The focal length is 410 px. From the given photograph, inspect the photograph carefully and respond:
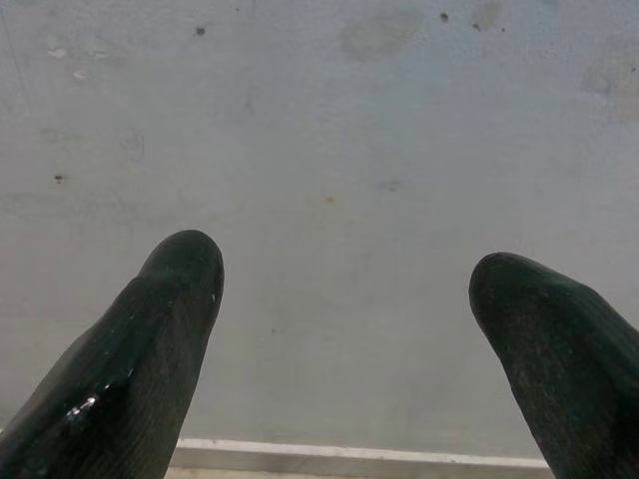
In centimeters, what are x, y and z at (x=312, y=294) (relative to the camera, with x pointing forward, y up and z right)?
(57.8, -7.7, -1.7)

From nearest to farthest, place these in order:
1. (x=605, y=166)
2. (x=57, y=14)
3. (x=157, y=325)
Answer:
(x=157, y=325) < (x=57, y=14) < (x=605, y=166)

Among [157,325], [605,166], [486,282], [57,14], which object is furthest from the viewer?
[605,166]

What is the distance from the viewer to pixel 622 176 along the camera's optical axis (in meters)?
0.48

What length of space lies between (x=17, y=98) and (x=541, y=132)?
1.874 ft

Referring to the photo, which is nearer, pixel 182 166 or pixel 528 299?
pixel 528 299

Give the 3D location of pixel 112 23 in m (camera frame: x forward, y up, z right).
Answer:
(0.388, 0.211, -0.205)

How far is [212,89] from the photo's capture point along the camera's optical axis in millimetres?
421

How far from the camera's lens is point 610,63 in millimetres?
416

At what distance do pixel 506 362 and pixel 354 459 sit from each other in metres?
0.83

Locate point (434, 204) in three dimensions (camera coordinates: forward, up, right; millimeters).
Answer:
(500, 45, 136)

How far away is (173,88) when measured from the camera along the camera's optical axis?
0.42 m

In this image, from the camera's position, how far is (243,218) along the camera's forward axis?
50.7 centimetres

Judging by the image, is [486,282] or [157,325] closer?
[157,325]

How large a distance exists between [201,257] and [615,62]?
499 mm

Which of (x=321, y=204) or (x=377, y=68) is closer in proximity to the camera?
(x=377, y=68)

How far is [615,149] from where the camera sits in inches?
18.33

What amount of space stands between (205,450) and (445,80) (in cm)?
77.8

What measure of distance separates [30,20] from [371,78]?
0.34 metres

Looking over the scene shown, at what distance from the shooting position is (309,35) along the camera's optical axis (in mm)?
395

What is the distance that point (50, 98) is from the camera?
0.43 meters

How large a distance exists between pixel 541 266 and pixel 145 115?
0.45 meters

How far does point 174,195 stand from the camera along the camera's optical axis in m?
0.49
